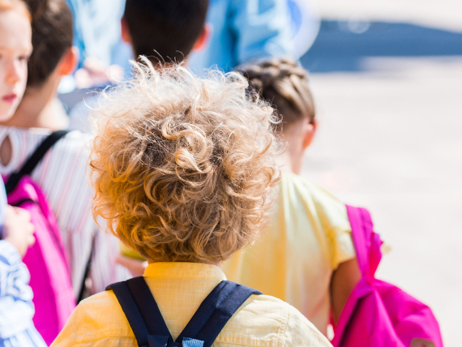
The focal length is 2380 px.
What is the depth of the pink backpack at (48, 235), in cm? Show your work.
Edges: (37, 146), (48, 345)
True size: about 29.1 cm
Apparent size = sqrt((48 - 37)^2 + (345 - 146)^2) = 199 px
Depth = focal length * true size / apparent size = 2380 * 29.1 / 199 = 348.0 cm
